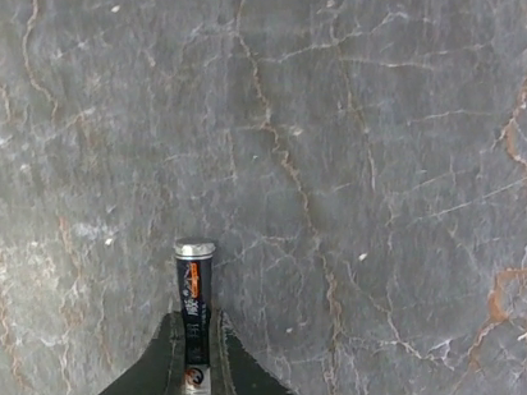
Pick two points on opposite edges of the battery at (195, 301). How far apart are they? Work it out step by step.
Real size ≈ 3.3 cm
Opposite edges: (195, 238), (195, 366)
Size in the image = 366 - 238 = 128 px
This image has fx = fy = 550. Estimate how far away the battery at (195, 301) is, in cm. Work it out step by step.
Distance = focal length × real size / size in the image = 550 × 3.3 / 128 = 14.2 cm
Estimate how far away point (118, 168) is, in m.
0.144
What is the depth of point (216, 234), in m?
0.150
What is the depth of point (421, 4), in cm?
14.3
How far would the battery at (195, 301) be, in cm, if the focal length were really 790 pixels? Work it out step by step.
Distance = focal length × real size / size in the image = 790 × 3.3 / 128 = 20.4 cm
